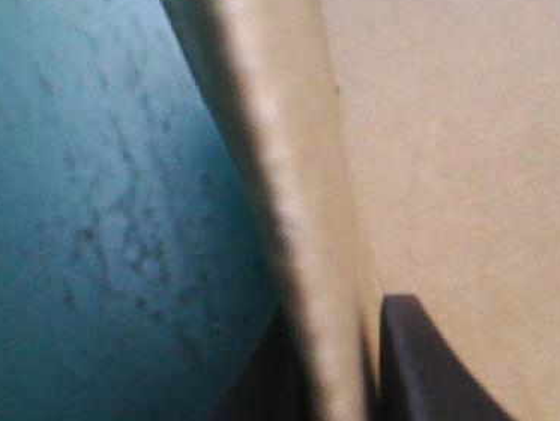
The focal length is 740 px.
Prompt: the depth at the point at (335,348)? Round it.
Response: 10 centimetres

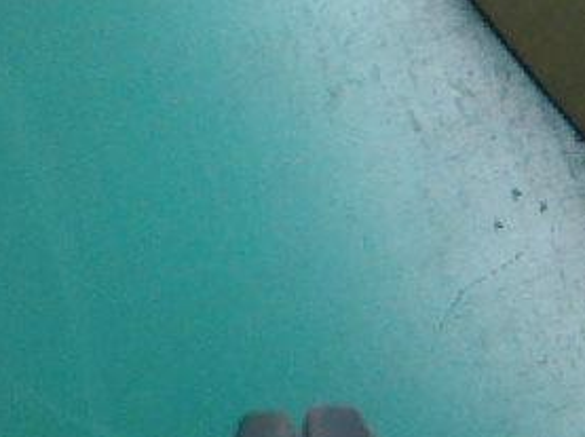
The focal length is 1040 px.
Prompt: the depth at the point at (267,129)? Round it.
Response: 40 centimetres

